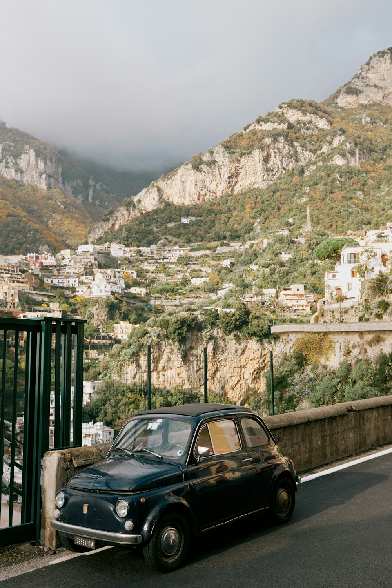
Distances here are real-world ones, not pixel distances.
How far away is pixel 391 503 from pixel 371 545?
1700 millimetres

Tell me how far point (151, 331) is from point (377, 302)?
151 feet

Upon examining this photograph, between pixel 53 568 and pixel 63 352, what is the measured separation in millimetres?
2105

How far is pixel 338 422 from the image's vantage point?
9.34 m

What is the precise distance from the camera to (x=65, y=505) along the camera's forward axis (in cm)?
457

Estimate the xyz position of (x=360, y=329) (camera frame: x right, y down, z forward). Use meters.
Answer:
(9.71, 2.12, 30.53)

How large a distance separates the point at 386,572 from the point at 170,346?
6442 centimetres

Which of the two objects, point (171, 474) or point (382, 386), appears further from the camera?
point (382, 386)

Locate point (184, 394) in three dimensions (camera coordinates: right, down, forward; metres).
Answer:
(-0.52, 4.51, 23.22)

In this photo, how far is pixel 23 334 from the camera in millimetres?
5488

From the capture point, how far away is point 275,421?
782 centimetres

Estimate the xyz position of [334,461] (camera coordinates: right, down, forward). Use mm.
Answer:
(2440, 2967, 9133)

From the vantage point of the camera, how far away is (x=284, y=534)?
534 cm

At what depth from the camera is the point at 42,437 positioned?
5.26 metres

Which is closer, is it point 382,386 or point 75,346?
point 75,346

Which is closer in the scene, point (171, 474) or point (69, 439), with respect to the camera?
point (171, 474)

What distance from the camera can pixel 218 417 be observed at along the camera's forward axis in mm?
5262

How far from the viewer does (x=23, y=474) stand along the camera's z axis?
523 cm

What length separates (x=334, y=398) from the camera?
27516 millimetres

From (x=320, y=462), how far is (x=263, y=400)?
1086 inches

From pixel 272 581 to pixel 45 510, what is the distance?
2.32 metres

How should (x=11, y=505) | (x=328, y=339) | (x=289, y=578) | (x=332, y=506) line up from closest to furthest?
(x=289, y=578) → (x=11, y=505) → (x=332, y=506) → (x=328, y=339)

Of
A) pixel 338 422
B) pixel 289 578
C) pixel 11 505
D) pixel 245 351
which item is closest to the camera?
pixel 289 578
